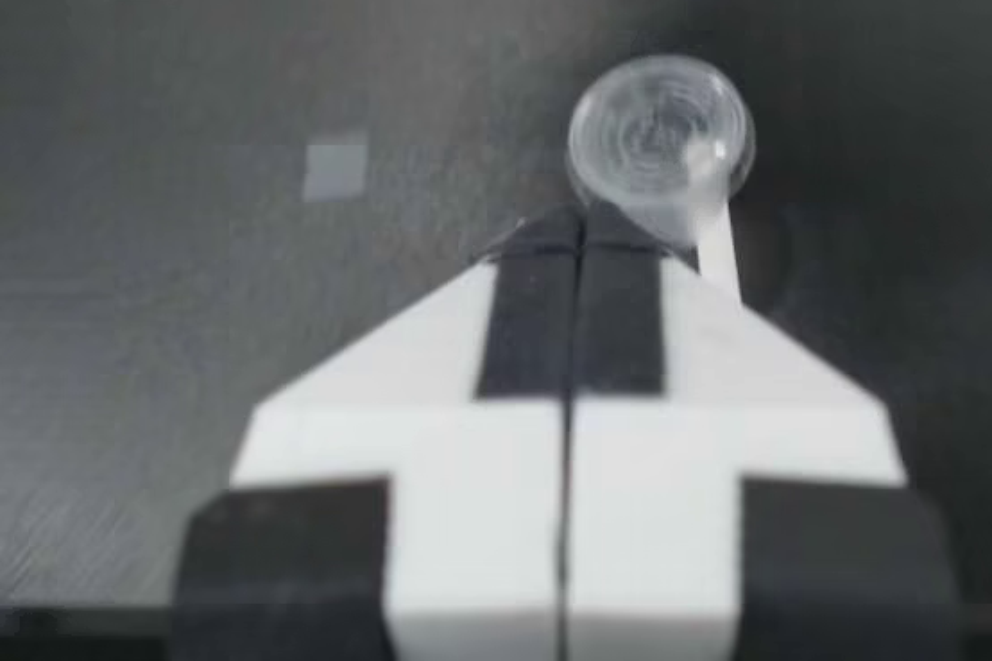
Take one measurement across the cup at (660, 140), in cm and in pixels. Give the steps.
Actual size ~ 4.6 cm
Edges: (581, 99), (743, 184)
Apparent size = sqrt((743 - 581)**2 + (184 - 99)**2) = 183 px
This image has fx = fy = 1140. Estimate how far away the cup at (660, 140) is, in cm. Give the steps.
Depth = focal length * actual size / apparent size = 1140 * 4.6 / 183 = 28.7 cm
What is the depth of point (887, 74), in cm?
31.9
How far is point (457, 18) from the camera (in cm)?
36.2
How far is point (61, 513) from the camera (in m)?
0.286
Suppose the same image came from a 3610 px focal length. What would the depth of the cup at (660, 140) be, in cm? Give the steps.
Depth = focal length * actual size / apparent size = 3610 * 4.6 / 183 = 90.7 cm
